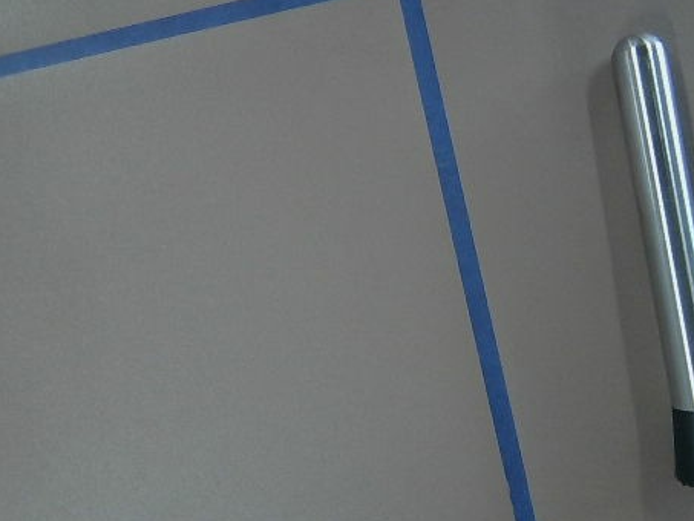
Q: Report the depth value at the spot at pixel [311, 507]. Round it.
A: The spot at pixel [311, 507] appears at a camera distance of 36 centimeters.
Q: Report the depth value at the spot at pixel [607, 20]. Round it.
A: The spot at pixel [607, 20] appears at a camera distance of 33 centimeters.
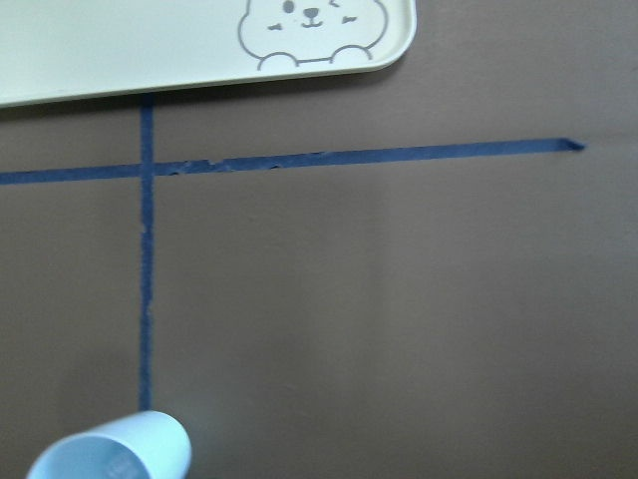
Q: Report the depth value at the spot at pixel [219, 321]. Round it.
A: The spot at pixel [219, 321] appears at a camera distance of 35 centimeters.
Q: Report the depth value at the spot at pixel [267, 165]. Round it.
A: The spot at pixel [267, 165] appears at a camera distance of 36 centimeters.
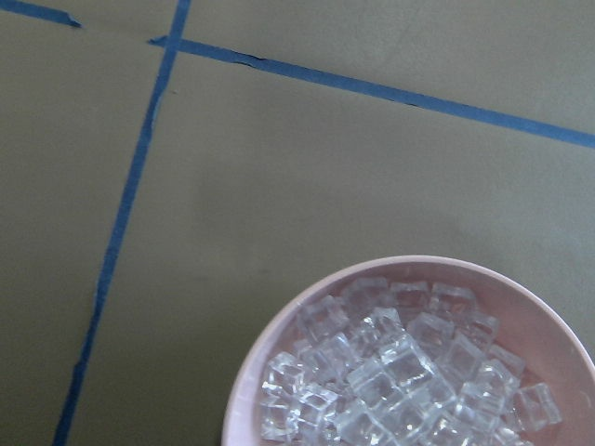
Q: Report the depth value at the spot at pixel [293, 21]. Round it.
A: The spot at pixel [293, 21] appears at a camera distance of 34 centimeters.
Q: Report the depth value at the spot at pixel [168, 203]. Round it.
A: The spot at pixel [168, 203] appears at a camera distance of 33 centimeters.
